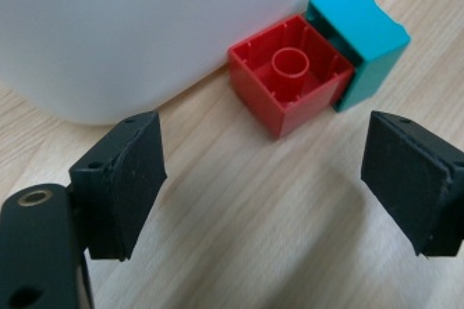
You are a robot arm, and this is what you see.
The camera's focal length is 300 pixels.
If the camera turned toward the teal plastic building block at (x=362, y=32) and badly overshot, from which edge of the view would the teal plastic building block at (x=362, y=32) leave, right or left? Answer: Left.
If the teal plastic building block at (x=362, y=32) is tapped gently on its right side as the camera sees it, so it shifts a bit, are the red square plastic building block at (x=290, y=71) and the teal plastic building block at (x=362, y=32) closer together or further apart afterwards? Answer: Closer together.
